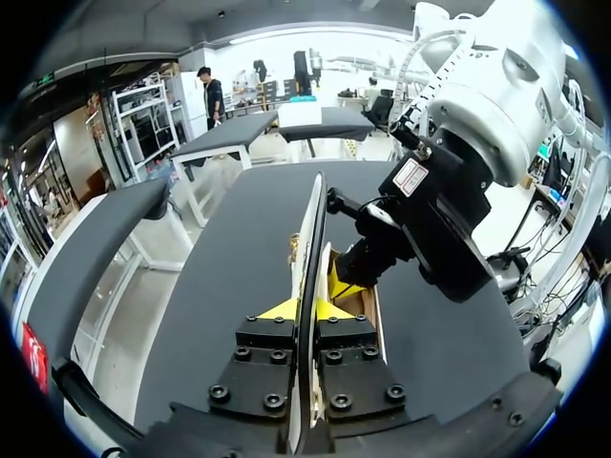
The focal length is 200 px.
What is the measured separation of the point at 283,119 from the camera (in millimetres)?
1460

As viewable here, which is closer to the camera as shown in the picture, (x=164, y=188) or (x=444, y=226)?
(x=444, y=226)

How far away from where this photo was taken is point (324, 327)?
0.273ft

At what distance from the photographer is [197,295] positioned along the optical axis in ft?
1.147

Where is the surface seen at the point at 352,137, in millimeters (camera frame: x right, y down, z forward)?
(364, -686, 1412)

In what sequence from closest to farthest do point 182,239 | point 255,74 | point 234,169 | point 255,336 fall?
point 255,336 → point 182,239 → point 234,169 → point 255,74

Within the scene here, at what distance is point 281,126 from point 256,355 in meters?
1.654

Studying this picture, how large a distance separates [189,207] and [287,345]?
260.9 cm

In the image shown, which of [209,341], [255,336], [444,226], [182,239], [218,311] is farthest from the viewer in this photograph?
[182,239]

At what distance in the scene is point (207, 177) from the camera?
2850mm

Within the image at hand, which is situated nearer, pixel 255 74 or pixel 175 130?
pixel 175 130

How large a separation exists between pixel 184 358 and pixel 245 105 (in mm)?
6032

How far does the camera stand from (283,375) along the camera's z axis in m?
0.059

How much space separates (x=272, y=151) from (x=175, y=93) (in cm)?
296.6

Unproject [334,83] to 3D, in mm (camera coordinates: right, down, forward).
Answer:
(761, -3725, 4227)

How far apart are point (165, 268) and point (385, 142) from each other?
4.122 metres

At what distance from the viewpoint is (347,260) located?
197mm

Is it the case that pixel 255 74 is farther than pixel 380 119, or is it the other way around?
pixel 255 74

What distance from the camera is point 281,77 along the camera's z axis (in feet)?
14.210

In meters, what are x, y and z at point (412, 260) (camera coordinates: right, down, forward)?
(0.223, 0.069, 0.372)

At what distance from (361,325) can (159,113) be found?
4.854 m

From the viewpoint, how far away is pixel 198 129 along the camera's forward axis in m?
3.964

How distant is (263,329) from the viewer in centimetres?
7.8
